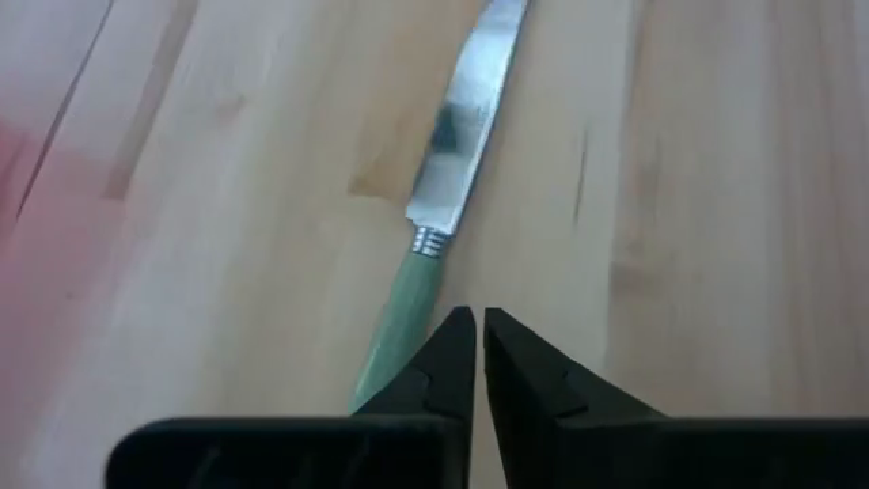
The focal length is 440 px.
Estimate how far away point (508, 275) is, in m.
0.139
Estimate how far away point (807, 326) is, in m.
0.123
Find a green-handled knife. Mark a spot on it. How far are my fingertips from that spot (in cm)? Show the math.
Where the fingertips would meet: pixel (479, 325), depth ≈ 11.0 cm
Green-handled knife: pixel (469, 109), depth ≈ 15.3 cm
Forward = object depth − fingertip depth = 15.3 − 11.0 = 4.3 cm
Right of the fingertips ≈ 0.1 cm
Down from the fingertips ≈ -6.7 cm
Distance = √(forward² + right² + down²) = √(4.3² + 0.1² + (-6.7)²) = 8.0 cm
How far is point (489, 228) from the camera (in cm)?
14.4
